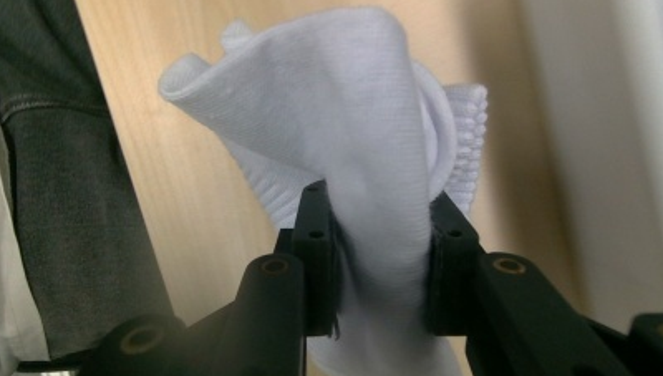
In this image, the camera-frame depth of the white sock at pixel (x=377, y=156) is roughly 8.3 cm.
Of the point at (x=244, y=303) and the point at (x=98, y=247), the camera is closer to the point at (x=244, y=303).
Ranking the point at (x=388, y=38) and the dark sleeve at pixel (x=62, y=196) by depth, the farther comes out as the dark sleeve at pixel (x=62, y=196).
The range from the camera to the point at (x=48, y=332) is 29.3 cm.
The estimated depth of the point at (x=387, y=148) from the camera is 8.2 cm.
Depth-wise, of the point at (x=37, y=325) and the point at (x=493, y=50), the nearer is the point at (x=493, y=50).
